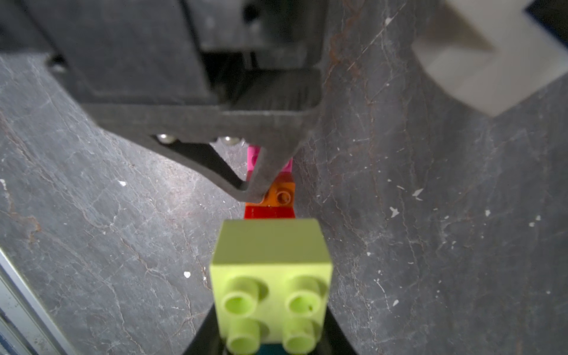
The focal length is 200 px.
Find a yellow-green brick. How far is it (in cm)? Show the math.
Pixel: (270, 270)
Opposite edges: (212, 287), (329, 285)
Apparent size = sqrt((329 - 212)^2 + (287 - 285)^2) = 117 px
True size: about 3.6 cm
Depth = focal length * true size / apparent size = 200 * 3.6 / 117 = 6.2 cm
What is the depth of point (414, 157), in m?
0.162
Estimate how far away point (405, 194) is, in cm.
17.4
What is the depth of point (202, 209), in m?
0.171
